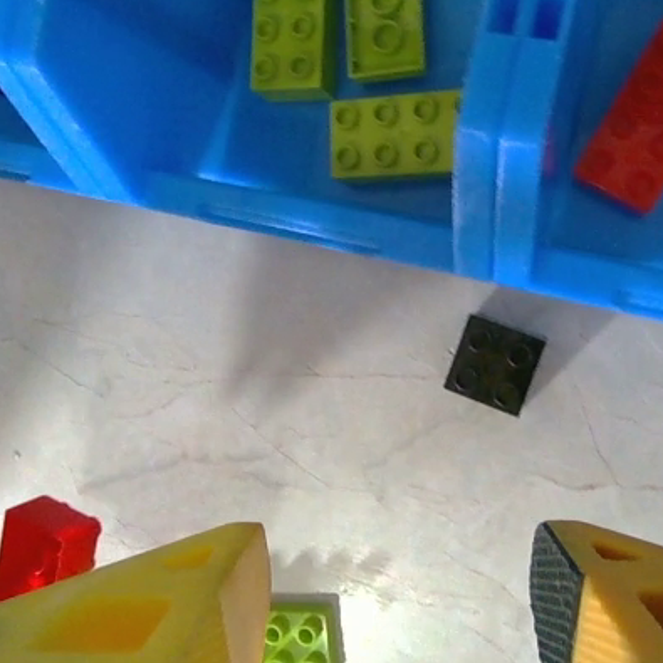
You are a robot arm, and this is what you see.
<question>If this photo were printed on thin paper and viewed from the printed side, on which side would the tray located at (501, 156) be: left or right?
a) left
b) right</question>
<answer>b</answer>
<question>If we cropped this photo down to only its right half, would the black brick located at (497, 363) still be in it?
a) no
b) yes</question>
<answer>b</answer>
